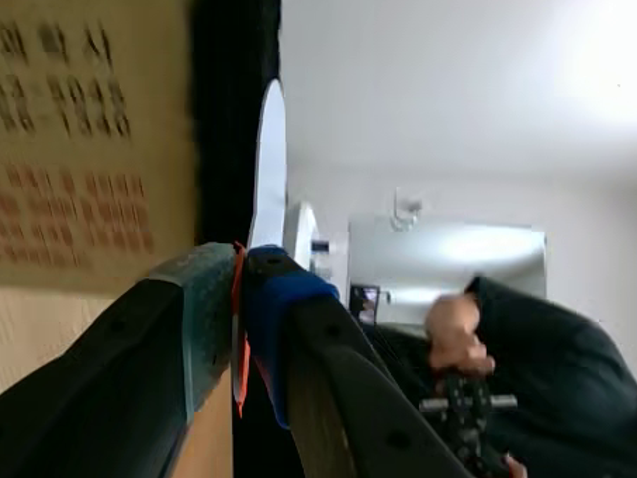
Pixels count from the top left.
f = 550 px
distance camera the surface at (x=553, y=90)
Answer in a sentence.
In this image, the depth of the surface at (x=553, y=90) is roughly 1.78m.

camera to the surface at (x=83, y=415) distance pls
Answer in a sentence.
The estimated depth of the surface at (x=83, y=415) from the camera is 0.07m.

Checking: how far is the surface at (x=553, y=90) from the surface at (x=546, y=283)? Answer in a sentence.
The straight-line distance between the surface at (x=553, y=90) and the surface at (x=546, y=283) is 0.98m.

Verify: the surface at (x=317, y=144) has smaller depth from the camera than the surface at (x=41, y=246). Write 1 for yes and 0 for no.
0

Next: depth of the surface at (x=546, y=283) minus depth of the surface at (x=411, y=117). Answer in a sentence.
The range offset of the surface at (x=546, y=283) beyond the surface at (x=411, y=117) is 0.41m.

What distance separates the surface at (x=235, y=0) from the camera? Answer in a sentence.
The picture puts the surface at (x=235, y=0) at a depth of 0.12m.

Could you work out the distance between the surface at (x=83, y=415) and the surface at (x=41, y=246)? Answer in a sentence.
Between the surface at (x=83, y=415) and the surface at (x=41, y=246), the distance is 0.11m.

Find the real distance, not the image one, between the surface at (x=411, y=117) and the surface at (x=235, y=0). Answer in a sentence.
The surface at (x=411, y=117) and the surface at (x=235, y=0) are 2.00m apart.

